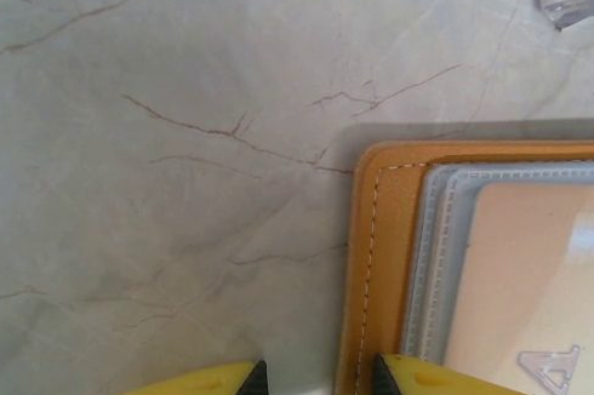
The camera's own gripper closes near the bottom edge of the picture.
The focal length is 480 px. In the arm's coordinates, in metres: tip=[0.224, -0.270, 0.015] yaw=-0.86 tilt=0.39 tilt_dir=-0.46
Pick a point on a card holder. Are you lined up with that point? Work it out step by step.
Card holder: at (372, 270)
Where the gripper would land: (314, 373)
Error right in the image: about 0.010 m
Error up in the image: about 0.023 m
Image right, in the arm's axes = (cos(yaw), sin(yaw)) = (cos(-0.86), sin(-0.86)) = (0.652, -0.758)
Image up, in the arm's axes = (-sin(yaw), cos(yaw)) = (0.758, 0.652)
Move = error right * image right + error up * image up = 0.010 * (0.652, -0.758) + 0.023 * (0.758, 0.652) = (0.024, 0.007) m
Target = tip + move = (0.224, -0.270) + (0.024, 0.007) = (0.248, -0.263) m
Distance to move = sqrt(0.024^2 + 0.007^2) = 0.025 m
Lined up (within 0.02 m)? 0.025 >= 0.02, so no
